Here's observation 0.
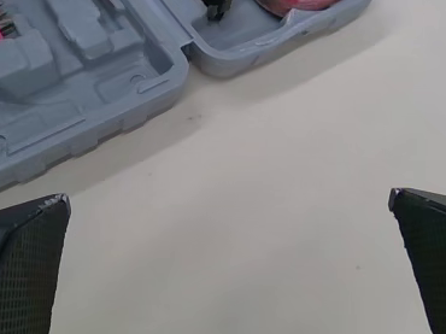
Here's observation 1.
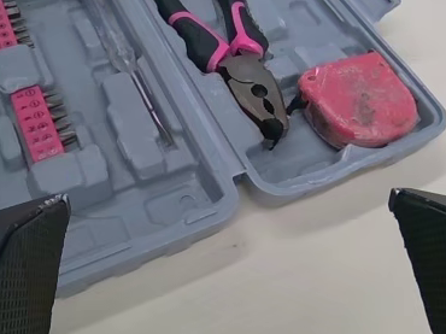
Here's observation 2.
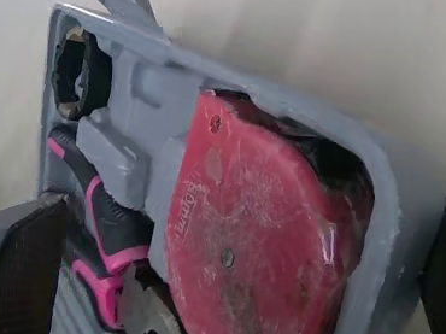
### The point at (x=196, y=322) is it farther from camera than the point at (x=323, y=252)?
yep

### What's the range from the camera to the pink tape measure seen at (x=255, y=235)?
10.0 cm

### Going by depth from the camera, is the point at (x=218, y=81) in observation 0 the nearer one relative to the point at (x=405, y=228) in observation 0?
nope

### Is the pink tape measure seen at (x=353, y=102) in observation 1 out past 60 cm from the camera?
nope

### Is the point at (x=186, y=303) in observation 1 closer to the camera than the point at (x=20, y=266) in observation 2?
nope

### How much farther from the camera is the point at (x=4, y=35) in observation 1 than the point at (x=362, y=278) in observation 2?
18.2 cm

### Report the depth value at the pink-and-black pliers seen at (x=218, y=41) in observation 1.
27.3 cm

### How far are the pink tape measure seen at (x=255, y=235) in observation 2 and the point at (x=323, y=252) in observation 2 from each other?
1.8 cm

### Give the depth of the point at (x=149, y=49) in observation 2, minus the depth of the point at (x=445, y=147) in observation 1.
-14.3 cm

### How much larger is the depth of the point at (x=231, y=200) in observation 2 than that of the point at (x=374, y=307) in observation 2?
2.7 cm

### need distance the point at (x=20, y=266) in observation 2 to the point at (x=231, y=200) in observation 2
4.8 cm

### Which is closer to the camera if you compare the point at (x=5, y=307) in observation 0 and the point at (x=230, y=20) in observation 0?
the point at (x=5, y=307) in observation 0

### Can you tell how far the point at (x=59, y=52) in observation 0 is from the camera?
22.1 cm

